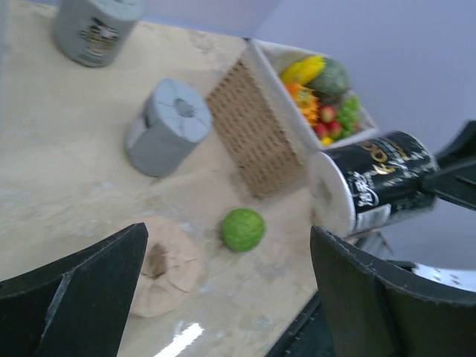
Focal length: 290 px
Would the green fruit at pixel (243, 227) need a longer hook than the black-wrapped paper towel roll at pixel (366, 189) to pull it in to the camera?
yes
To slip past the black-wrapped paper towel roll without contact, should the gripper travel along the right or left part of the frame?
left
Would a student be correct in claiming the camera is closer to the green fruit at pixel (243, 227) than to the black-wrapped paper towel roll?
no
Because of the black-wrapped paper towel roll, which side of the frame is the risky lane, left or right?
right
